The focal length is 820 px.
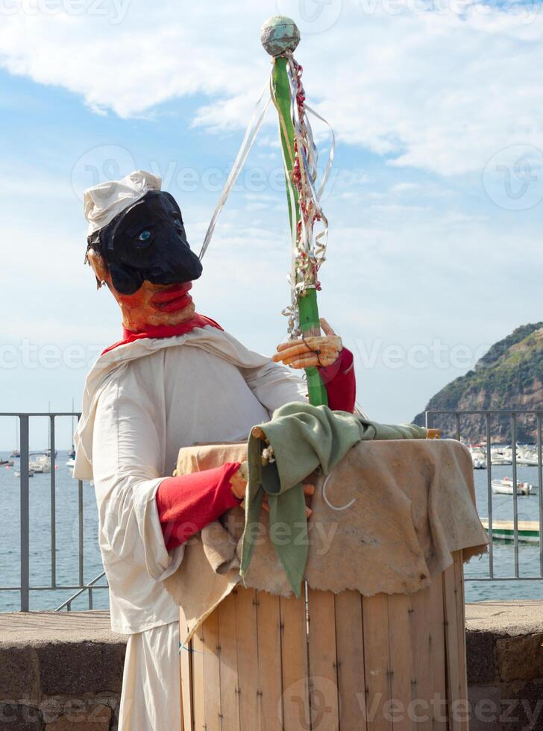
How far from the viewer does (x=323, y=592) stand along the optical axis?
7.04 ft

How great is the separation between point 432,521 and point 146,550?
31.9 inches

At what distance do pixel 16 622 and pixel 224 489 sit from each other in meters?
2.62

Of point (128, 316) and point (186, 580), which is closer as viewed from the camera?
point (186, 580)

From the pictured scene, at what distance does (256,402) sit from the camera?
122 inches

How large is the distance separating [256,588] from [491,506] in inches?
124

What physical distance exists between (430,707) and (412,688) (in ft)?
0.34

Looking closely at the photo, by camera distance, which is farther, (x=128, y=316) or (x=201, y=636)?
(x=128, y=316)

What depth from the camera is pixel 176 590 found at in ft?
7.70

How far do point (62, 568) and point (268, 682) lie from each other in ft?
33.8

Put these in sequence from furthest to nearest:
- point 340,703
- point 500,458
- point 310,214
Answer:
point 500,458 > point 310,214 > point 340,703

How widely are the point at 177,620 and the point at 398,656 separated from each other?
72cm

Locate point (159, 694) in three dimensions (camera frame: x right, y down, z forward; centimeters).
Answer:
(-34, 100, 250)

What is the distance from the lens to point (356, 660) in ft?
7.01

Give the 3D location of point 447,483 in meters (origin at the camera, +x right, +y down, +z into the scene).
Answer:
(0.49, 0.33, 2.28)

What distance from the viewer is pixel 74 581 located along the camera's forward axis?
7.21 meters

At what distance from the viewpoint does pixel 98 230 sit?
9.58ft

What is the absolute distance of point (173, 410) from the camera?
2873 millimetres

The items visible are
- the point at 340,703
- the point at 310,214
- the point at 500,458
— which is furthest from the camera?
the point at 500,458

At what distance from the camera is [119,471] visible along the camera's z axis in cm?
255

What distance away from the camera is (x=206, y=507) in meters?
2.21

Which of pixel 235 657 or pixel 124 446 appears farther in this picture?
pixel 124 446

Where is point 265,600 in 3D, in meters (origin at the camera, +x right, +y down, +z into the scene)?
(-0.01, 0.62, 2.17)
